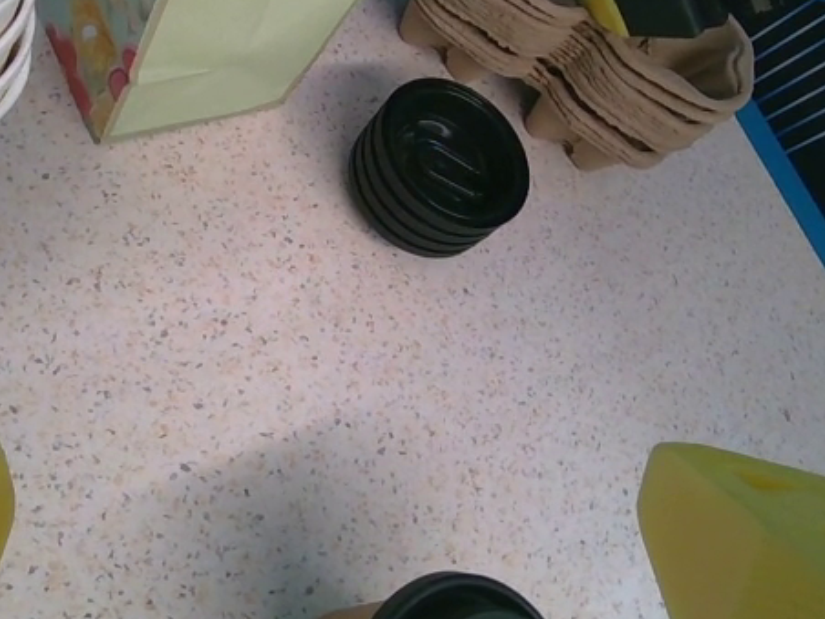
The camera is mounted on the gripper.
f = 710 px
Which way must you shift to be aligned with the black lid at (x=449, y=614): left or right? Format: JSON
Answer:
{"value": "right"}
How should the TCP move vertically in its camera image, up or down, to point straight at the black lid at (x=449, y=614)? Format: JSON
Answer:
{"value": "down"}
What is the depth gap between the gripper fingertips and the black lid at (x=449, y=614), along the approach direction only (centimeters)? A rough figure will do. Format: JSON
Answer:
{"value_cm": 7}
